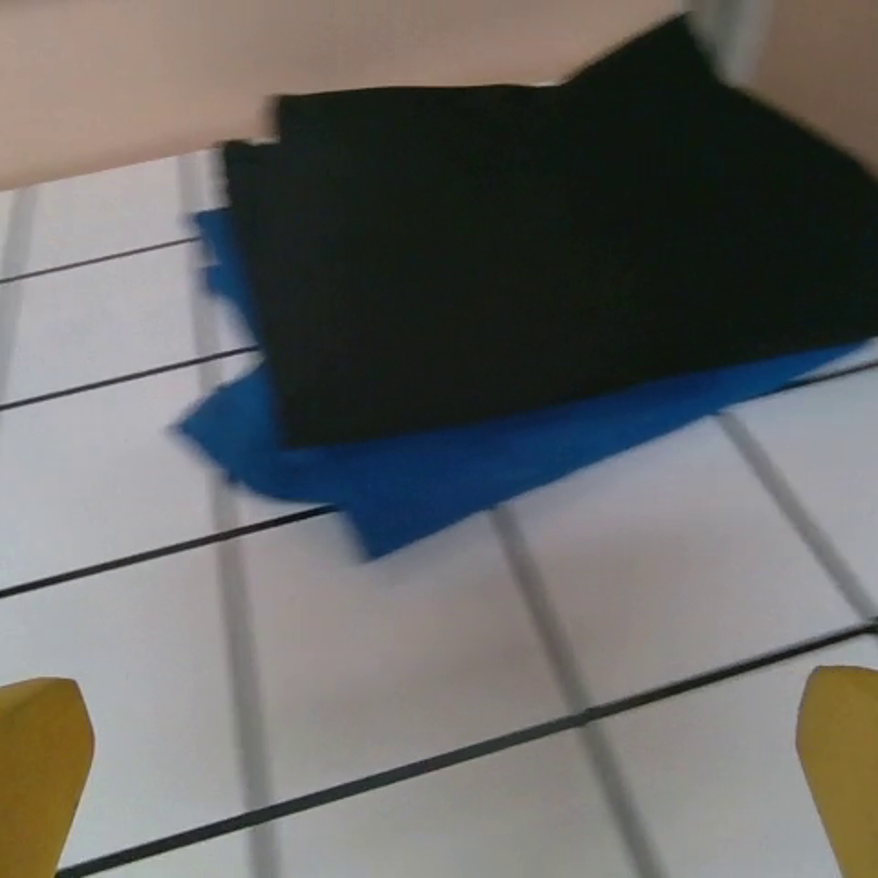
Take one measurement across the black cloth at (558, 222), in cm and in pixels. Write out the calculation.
Real size: about 26.7 cm
Edges: (253, 284), (857, 162)
Size in the image = sqrt((857 - 253)^2 + (284 - 162)^2) = 616 px
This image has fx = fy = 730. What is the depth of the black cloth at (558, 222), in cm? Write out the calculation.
Depth = focal length * real size / size in the image = 730 * 26.7 / 616 = 31.6 cm
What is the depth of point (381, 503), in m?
0.264
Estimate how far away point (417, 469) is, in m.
0.273
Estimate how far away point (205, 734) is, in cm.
22.3
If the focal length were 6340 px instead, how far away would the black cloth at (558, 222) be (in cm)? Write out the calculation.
Depth = focal length * real size / size in the image = 6340 * 26.7 / 616 = 274.8 cm
